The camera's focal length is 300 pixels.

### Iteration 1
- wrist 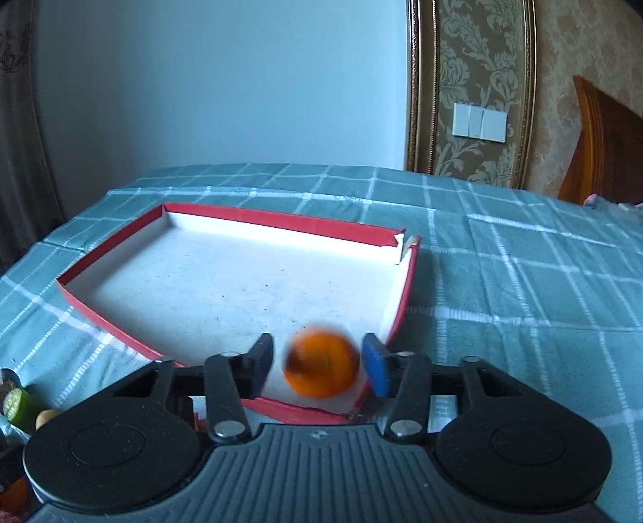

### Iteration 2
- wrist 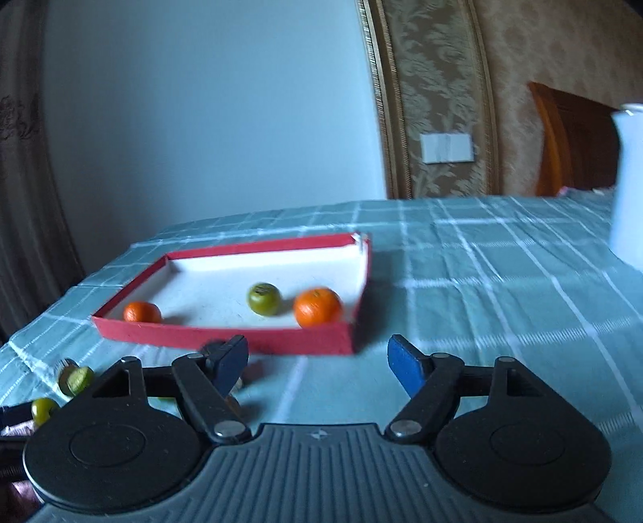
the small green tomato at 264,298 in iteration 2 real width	1.4 in
